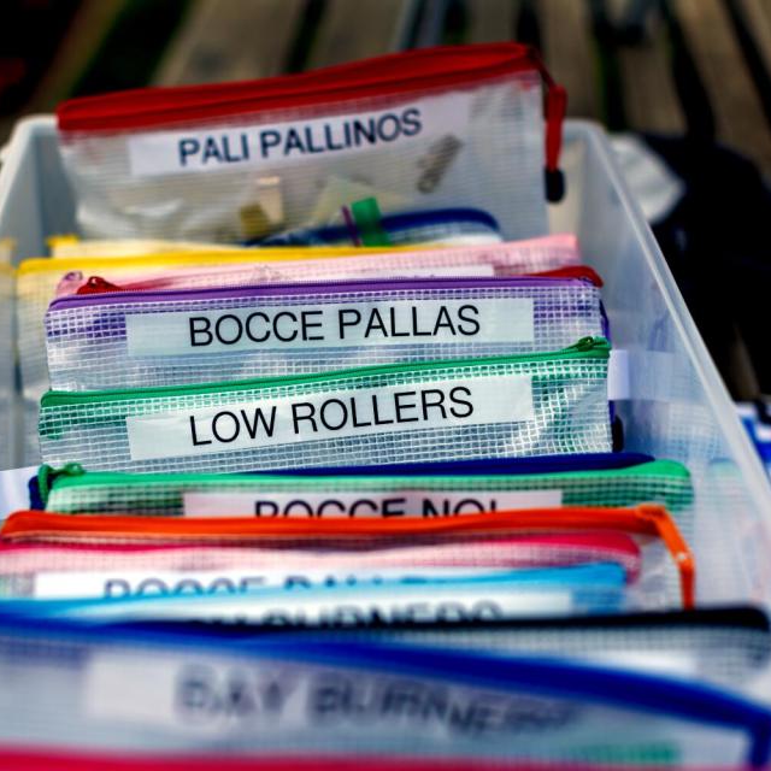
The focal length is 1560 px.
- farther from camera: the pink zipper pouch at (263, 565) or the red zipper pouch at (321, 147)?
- the red zipper pouch
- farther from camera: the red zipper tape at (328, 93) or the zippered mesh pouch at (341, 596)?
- the red zipper tape
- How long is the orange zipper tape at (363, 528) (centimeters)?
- 23.7 centimeters or so.
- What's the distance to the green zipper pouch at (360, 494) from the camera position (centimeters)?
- I'd say 55.5 centimeters.
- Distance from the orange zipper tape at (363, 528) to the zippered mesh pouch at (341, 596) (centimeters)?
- ~3.8 centimeters
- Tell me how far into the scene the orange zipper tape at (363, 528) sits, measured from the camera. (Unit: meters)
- Somewhere near 0.535 meters.
